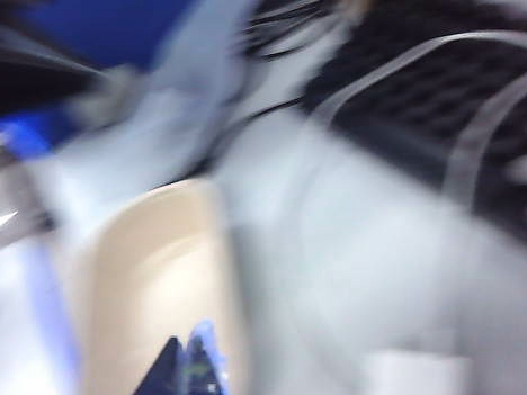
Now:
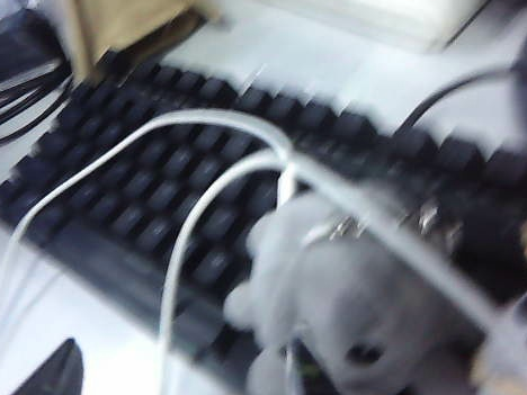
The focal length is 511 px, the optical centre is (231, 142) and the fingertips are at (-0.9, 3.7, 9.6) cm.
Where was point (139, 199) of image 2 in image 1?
[426, 96]
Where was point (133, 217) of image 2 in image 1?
[423, 109]
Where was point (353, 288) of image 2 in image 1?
out of view
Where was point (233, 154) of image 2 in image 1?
[523, 64]
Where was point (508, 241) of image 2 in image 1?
out of view
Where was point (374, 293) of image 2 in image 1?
out of view
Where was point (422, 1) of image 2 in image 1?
out of view
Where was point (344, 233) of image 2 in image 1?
out of view
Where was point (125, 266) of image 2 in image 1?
[413, 145]
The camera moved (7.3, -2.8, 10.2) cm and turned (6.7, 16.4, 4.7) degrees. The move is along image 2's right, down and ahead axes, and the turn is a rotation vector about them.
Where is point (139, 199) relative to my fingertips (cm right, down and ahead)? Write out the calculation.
Same point in image 1: (426, 96)
Lens distortion: small
With the camera's turn undone = (426, 96) rotated by (-6.7, -16.4, -4.7) degrees = (269, 148)
Parallax in x = 269 - 139 = 130 px
Pixels from centre = 269 - 231 = 38 px
Depth = (focal length * move right - pixels from centre * move ahead) / parallax = (511 * 7.3 - 38 * 10.2) / 130 = (3730.3 - 387.6) / 130 = 3342.7 / 130 = 25.7 cm
Right of the camera = (x - centre x) * depth / focal length = (139 - 231) * 25.7 / 511 = -4.6 cm
Down from the camera = (y - centre y) * depth / focal length = (199 - 142) * 25.7 / 511 = 2.9 cm
Offset = (right, down, depth) - fingertips = (-4.6, 2.9, 25.7) - (-0.9, 3.7, 9.6) = (-3.7, -0.8, 16.1) cm
If I closed now, would that point be between the fingertips? no
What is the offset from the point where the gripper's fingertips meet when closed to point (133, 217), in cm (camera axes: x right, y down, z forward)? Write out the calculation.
Same point in image 1: (423, 109)
Lens distortion: small
With the camera's turn undone = (423, 109) rotated by (-6.7, -16.4, -4.7) degrees = (268, 160)
Parallax in x = 268 - 133 = 135 px
Pixels from centre = 268 - 231 = 37 px
Depth = (focal length * move right - pixels from centre * move ahead) / parallax = (511 * 7.3 - 37 * 10.2) / 135 = (3730.3 - 377.4) / 135 = 3352.9 / 135 = 24.8 cm
Right of the camera = (x - centre x) * depth / focal length = (133 - 231) * 24.8 / 511 = -4.8 cm
Down from the camera = (y - centre y) * depth / focal length = (217 - 142) * 24.8 / 511 = 3.6 cm
Offset = (right, down, depth) - fingertips = (-4.8, 3.6, 24.8) - (-0.9, 3.7, 9.6) = (-3.9, -0.1, 15.2) cm
If I closed now, would that point be between the fingertips? no
